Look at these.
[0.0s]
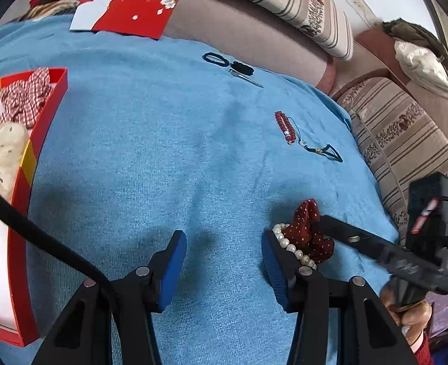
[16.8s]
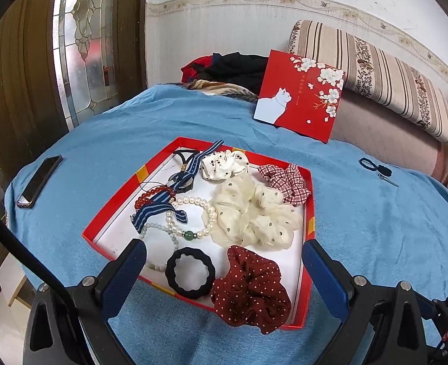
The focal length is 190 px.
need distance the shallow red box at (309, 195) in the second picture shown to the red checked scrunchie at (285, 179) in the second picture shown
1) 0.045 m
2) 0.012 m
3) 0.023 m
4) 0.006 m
1) 0.045 m
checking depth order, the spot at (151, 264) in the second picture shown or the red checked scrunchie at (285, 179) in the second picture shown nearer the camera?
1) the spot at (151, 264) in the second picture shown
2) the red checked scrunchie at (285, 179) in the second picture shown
1) the spot at (151, 264) in the second picture shown
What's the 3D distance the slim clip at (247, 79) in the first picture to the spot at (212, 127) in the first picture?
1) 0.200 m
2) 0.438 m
1) 0.200 m
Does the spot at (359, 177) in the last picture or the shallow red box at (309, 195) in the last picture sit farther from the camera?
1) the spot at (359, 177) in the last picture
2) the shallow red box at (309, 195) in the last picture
1) the spot at (359, 177) in the last picture
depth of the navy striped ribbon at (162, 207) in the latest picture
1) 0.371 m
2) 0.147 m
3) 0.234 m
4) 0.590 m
3) 0.234 m
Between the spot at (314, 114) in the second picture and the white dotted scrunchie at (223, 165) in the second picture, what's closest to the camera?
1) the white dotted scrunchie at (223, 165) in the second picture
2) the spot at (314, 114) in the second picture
1) the white dotted scrunchie at (223, 165) in the second picture
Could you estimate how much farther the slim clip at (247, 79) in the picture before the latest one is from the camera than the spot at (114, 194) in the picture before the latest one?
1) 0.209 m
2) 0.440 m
1) 0.209 m
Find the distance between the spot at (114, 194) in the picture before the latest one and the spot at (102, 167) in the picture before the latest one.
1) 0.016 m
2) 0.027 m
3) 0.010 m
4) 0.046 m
2) 0.027 m
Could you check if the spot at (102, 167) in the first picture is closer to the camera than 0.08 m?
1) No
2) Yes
1) No
